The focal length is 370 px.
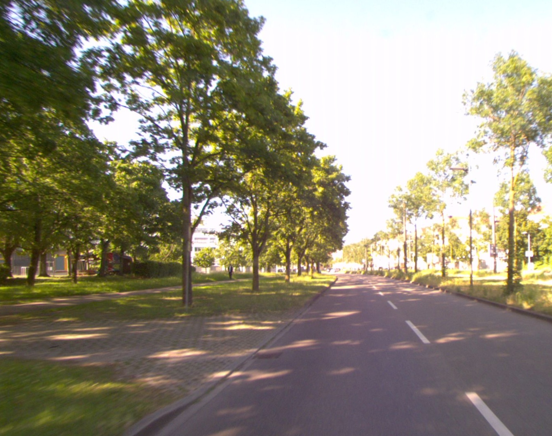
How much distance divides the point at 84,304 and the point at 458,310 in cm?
1437

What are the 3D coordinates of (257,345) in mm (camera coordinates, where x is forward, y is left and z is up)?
(8352, 361, -2849)

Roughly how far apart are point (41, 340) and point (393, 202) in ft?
93.5

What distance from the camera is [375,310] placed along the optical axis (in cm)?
1311

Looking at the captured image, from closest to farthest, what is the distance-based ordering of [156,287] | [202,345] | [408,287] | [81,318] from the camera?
[202,345], [81,318], [408,287], [156,287]

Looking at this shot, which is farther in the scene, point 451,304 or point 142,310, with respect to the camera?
point 142,310

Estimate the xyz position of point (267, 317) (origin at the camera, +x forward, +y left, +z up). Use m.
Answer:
(12.33, 0.20, -3.27)

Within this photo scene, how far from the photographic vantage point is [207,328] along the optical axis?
34.8ft

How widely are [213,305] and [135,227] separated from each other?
48.6 feet

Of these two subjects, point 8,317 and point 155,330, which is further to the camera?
point 8,317

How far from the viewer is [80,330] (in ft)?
35.1

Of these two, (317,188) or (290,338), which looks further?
(317,188)

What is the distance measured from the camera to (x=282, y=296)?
18.9 m

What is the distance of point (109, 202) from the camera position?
24515mm

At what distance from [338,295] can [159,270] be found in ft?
92.2

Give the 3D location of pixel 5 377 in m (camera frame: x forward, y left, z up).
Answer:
(6.20, 3.76, -2.36)

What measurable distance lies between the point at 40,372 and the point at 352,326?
6603 millimetres

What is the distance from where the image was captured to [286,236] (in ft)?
101

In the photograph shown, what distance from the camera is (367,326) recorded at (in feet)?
32.2

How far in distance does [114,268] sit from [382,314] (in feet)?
160

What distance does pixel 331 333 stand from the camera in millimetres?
9198

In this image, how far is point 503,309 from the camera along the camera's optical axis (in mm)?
10336

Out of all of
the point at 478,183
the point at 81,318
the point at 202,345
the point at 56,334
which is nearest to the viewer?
the point at 202,345
